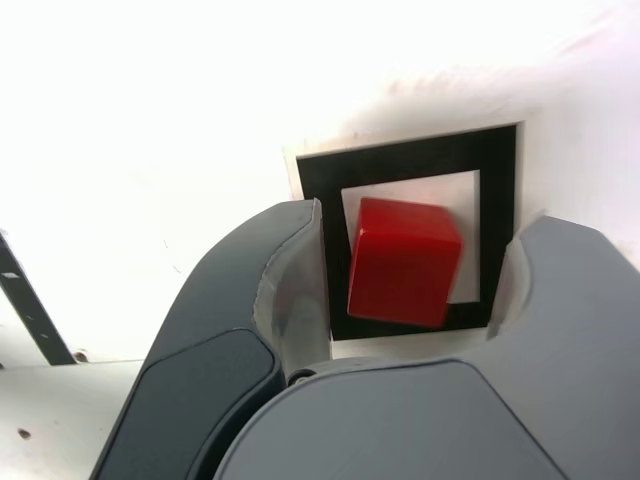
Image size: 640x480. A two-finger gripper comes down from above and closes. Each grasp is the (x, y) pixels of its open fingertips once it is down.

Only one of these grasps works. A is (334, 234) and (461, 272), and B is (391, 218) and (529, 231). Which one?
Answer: A

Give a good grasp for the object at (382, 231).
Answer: [[334, 243], [464, 259]]

